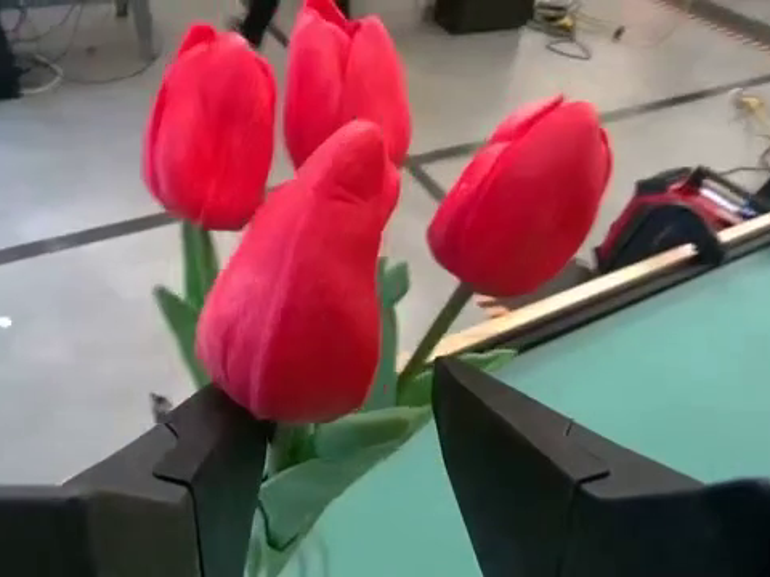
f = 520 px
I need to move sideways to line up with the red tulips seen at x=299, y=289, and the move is 1.2 cm to the left.
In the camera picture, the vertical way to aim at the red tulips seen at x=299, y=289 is up.
